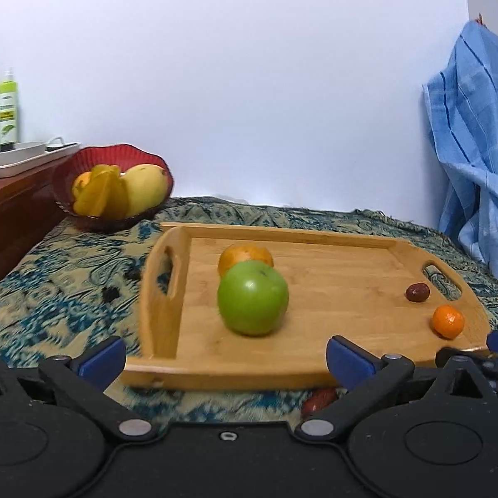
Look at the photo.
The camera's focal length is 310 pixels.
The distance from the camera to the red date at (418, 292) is 31 centimetres.
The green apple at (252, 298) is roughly 6 centimetres across.
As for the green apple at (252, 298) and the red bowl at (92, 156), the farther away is the red bowl.
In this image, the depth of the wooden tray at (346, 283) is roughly 35 centimetres.
